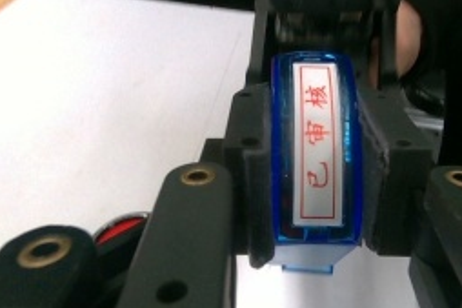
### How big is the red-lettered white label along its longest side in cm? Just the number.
4.3

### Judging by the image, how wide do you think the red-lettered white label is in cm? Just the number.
1.2

